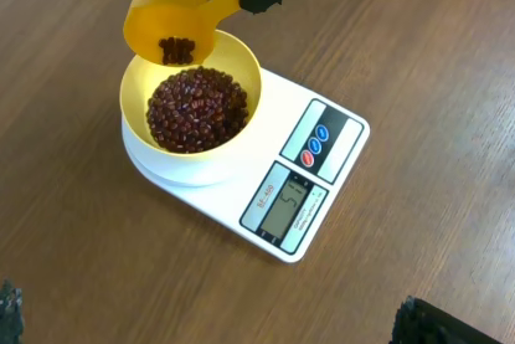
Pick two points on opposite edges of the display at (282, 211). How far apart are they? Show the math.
Actual size: about 5.1 cm
Opposite edges: (270, 233), (298, 184)
Apparent size = sqrt((298 - 270)^2 + (233 - 184)^2) = 56 px
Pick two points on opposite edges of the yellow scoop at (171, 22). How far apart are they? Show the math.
Actual size: about 6.3 cm
Opposite edges: (125, 22), (217, 22)
Apparent size = 217 - 125 = 92 px
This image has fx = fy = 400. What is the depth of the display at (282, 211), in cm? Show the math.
Distance from the camera = focal length * actual size / apparent size = 400 * 5.1 / 56 = 36.4 cm
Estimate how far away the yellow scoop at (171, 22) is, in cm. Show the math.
Distance from the camera = focal length * actual size / apparent size = 400 * 6.3 / 92 = 27.4 cm
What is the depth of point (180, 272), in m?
0.368
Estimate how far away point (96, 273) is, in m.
0.377
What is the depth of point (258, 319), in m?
0.348
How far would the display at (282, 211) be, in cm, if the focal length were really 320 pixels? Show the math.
Distance from the camera = focal length * actual size / apparent size = 320 * 5.1 / 56 = 29.1 cm
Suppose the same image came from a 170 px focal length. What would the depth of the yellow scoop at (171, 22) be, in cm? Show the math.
Distance from the camera = focal length * actual size / apparent size = 170 * 6.3 / 92 = 11.6 cm
